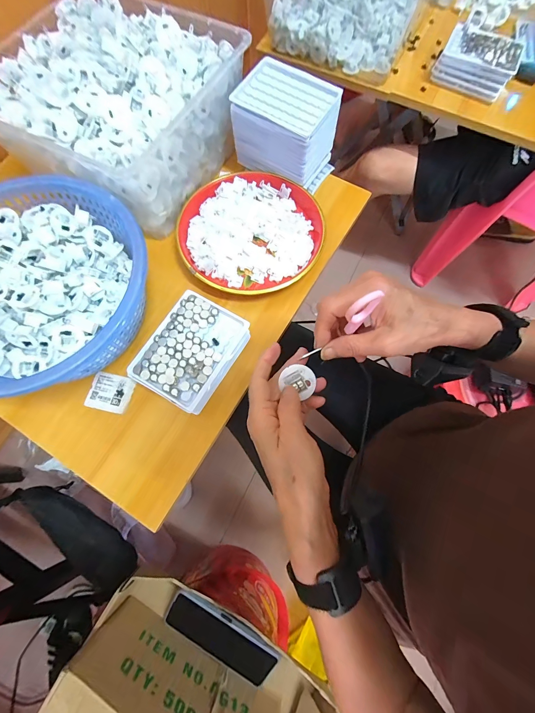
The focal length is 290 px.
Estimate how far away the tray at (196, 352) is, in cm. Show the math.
Opposite edges: (221, 306), (161, 396)
Actual span ~ 14.1 cm
Span in pixels = sqrt((221 - 161)**2 + (396 - 306)**2) = 108 px
Distance from the camera = focal length * actual span / span in pixels = 290 * 14.1 / 108 = 37.9 cm
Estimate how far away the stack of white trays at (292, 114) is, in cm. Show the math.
Opposite edges: (229, 100), (335, 133)
Actual span ~ 17.2 cm
Span in pixels = sqrt((335 - 229)**2 + (133 - 100)**2) = 111 px
Distance from the camera = focal length * actual span / span in pixels = 290 * 17.2 / 111 = 44.9 cm
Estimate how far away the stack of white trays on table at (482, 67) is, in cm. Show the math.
Opposite edges: (441, 51), (514, 76)
Actual span ~ 14.5 cm
Span in pixels = sqrt((514 - 441)**2 + (76 - 51)**2) = 77 px
Distance from the camera = focal length * actual span / span in pixels = 290 * 14.5 / 77 = 54.6 cm
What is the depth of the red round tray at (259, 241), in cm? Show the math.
Opposite edges: (176, 233), (324, 233)
Actual span ~ 23.0 cm
Span in pixels = 324 - 176 = 148 px
Distance from the camera = focal length * actual span / span in pixels = 290 * 23.0 / 148 = 45.1 cm
